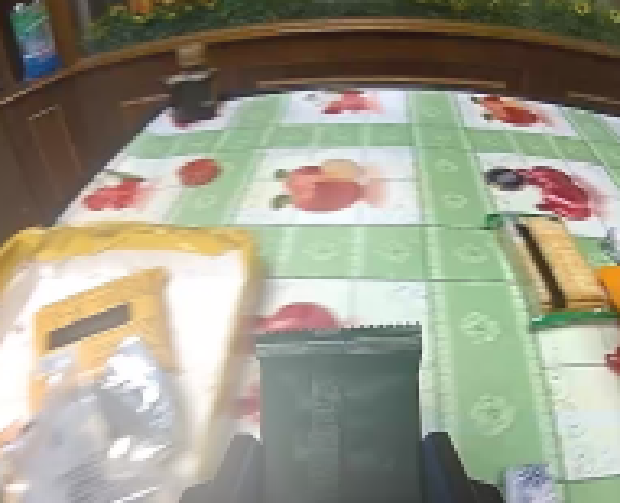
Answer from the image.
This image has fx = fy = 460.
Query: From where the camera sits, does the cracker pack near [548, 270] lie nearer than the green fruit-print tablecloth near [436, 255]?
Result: yes
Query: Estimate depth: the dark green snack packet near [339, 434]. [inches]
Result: 4.0 inches
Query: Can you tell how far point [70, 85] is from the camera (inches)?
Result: 47.4 inches
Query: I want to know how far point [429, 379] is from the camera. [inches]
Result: 8.8 inches
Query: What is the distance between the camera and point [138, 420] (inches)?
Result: 7.4 inches
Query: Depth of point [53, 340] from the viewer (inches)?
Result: 9.4 inches
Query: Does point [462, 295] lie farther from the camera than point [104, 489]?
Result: yes
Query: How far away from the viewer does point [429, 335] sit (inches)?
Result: 9.7 inches
